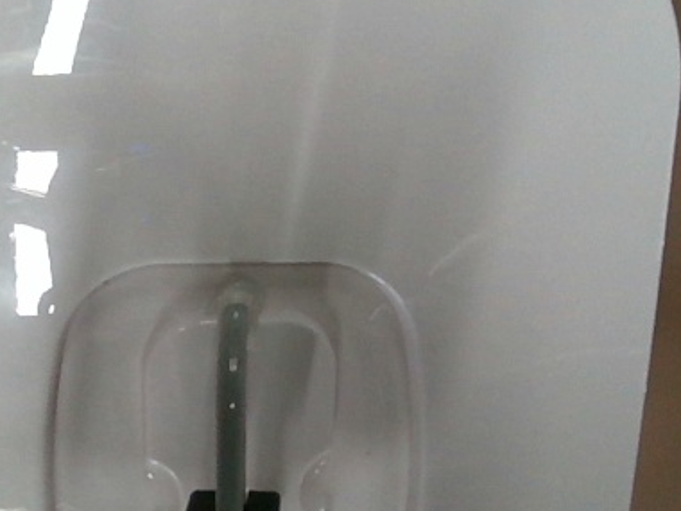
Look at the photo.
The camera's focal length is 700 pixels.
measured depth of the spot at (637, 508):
23 inches
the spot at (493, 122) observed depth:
7 inches
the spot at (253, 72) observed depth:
7 inches
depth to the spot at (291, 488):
7 inches
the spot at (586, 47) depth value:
7 inches
